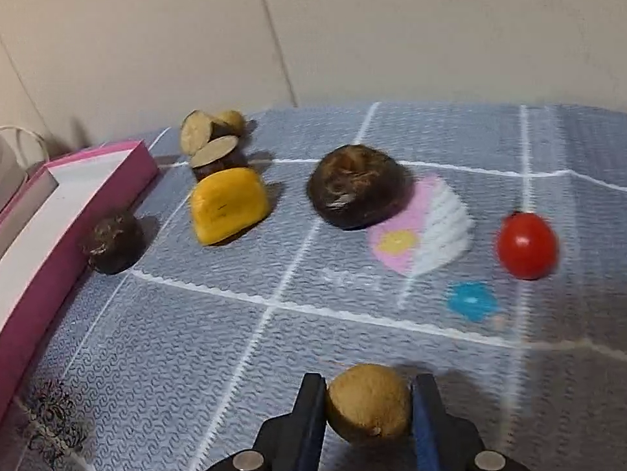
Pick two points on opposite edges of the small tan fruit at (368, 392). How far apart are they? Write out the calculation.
True span ~ 2.4 cm
Endpoints: (368, 363), (368, 441)
Span in pixels = 441 - 363 = 78 px
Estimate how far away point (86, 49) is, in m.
0.288
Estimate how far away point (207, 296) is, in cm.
18.5
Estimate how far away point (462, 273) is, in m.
0.167
